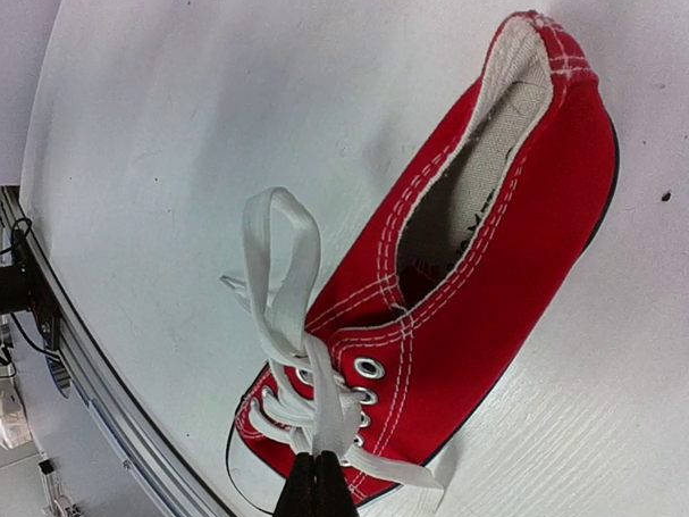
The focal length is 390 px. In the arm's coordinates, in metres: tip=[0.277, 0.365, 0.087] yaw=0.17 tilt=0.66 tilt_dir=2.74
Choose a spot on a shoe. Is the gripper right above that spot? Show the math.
Shoe: at (430, 306)
Going straight down, the gripper lands at: (344, 447)
Offset right in the picture ≈ 0.016 m
Offset up in the picture ≈ 0.039 m
Picture right, in the arm's axes = (cos(yaw), sin(yaw)) = (cos(0.17), sin(0.17)) = (0.986, 0.169)
Picture up, in the arm's axes = (-sin(yaw), cos(yaw)) = (-0.169, 0.986)
Move = offset right × picture right + offset up × picture up = 0.016 × (0.986, 0.169) + 0.039 × (-0.169, 0.986) = (0.009, 0.041) m
Goal = tip + move = (0.277, 0.365) + (0.009, 0.041) = (0.286, 0.406) m
Length of the move = √(0.009² + 0.041²) = 0.042 m
Lined up (within 0.02 m)? 0.042 ≥ 0.02, so no
